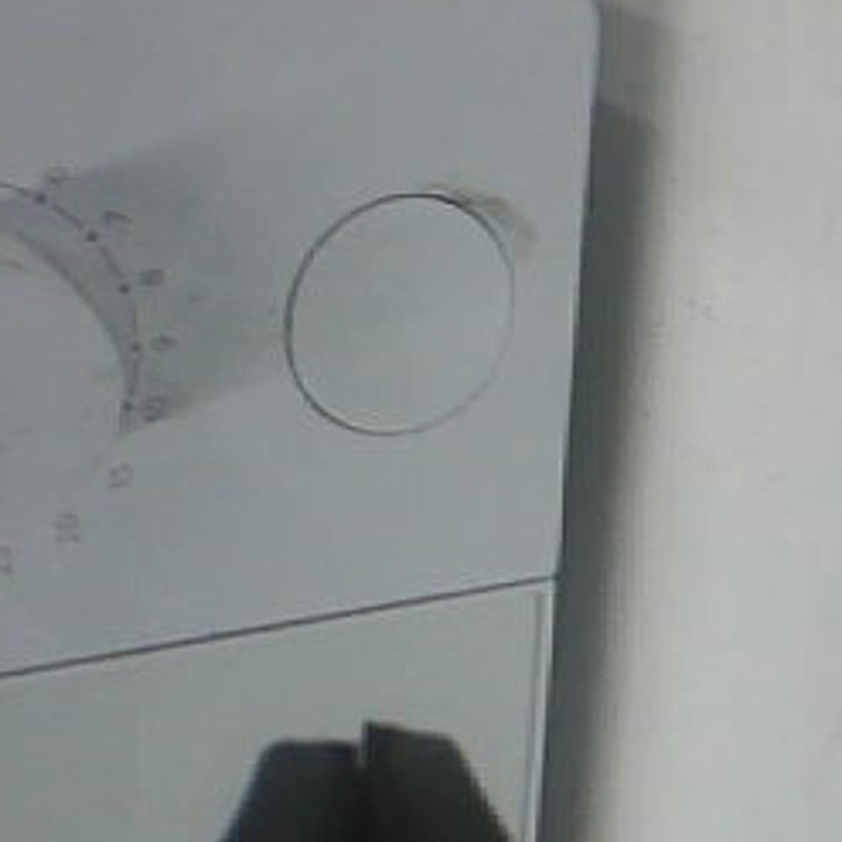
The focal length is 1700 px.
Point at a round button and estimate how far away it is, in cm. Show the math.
Pixel: (400, 298)
Edges: (400, 199), (400, 431)
Size in pixels = 431 - 199 = 232 px
Actual size ≈ 3.3 cm
Distance = focal length * actual size / size in pixels = 1700 * 3.3 / 232 = 24.2 cm
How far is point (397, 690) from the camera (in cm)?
25.9
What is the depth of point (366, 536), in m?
0.246
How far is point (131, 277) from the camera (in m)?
0.218
